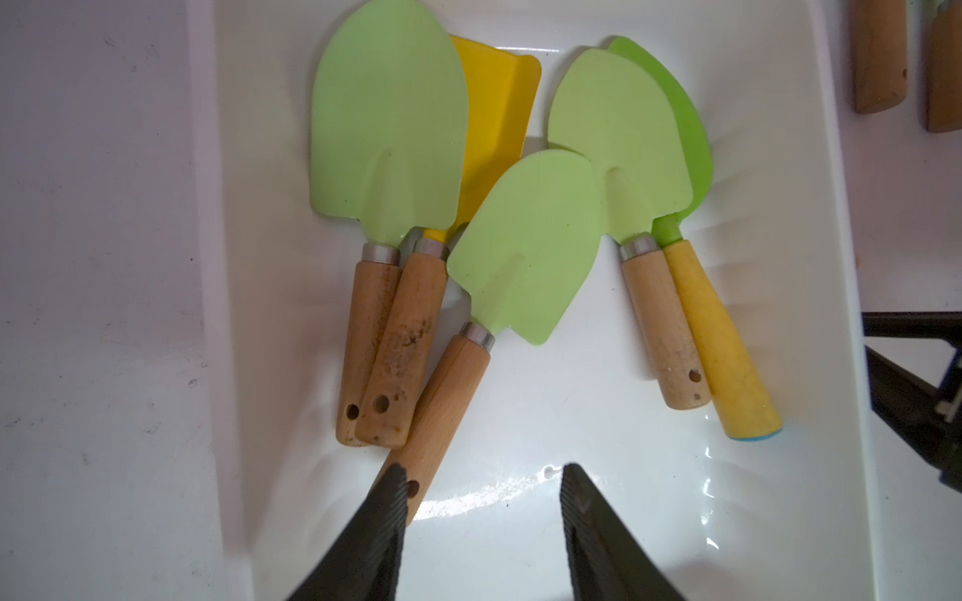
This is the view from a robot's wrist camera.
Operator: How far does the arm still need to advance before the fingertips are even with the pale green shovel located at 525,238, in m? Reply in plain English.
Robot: In the pointing direction, the distance still to close between the jaws and the pale green shovel located at 525,238 is 0.108 m.
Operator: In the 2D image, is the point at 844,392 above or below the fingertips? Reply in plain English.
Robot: The point at 844,392 appears above the fingertips in the 2D image.
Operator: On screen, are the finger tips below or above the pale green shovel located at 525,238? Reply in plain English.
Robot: The finger tips appear below the pale green shovel located at 525,238 in the picture.
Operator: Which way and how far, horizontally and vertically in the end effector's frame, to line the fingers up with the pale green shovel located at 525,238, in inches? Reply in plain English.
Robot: The sideways and vertical offset from the gripper's axis to the pale green shovel located at 525,238 is 0.9 in to the right and 1.3 in up.
